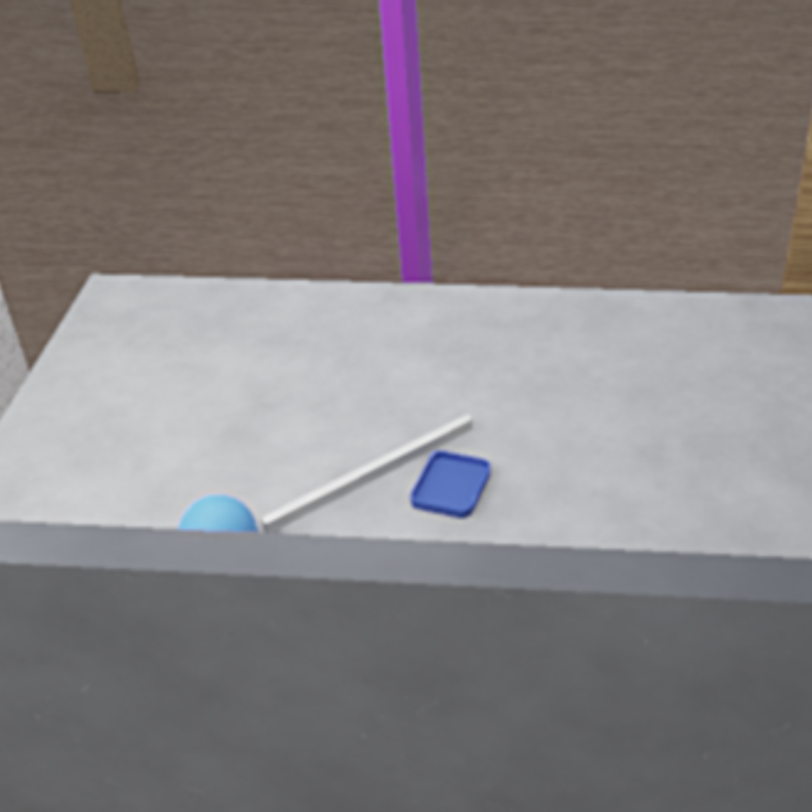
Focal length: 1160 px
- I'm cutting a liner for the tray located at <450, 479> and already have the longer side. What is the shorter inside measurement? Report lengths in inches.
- about 2.1 inches
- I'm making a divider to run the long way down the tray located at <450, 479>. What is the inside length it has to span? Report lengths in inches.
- about 2.7 inches
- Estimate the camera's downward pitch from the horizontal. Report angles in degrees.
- about 38°
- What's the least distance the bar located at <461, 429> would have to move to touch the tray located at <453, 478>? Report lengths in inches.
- about 0.5 inches
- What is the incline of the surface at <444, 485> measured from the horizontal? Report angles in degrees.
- about 0°
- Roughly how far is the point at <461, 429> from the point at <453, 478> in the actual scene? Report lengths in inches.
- about 2.6 inches
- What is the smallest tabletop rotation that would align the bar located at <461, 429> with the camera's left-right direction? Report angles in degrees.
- about 35°
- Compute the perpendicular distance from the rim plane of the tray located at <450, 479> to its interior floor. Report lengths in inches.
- about 0.3 inches
